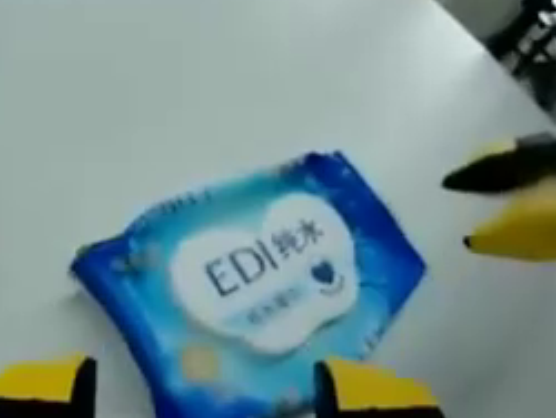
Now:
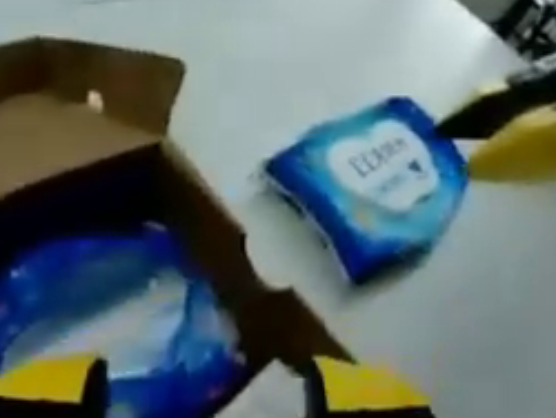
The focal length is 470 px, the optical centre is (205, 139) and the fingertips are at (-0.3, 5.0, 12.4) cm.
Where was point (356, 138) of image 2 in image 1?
[232, 225]
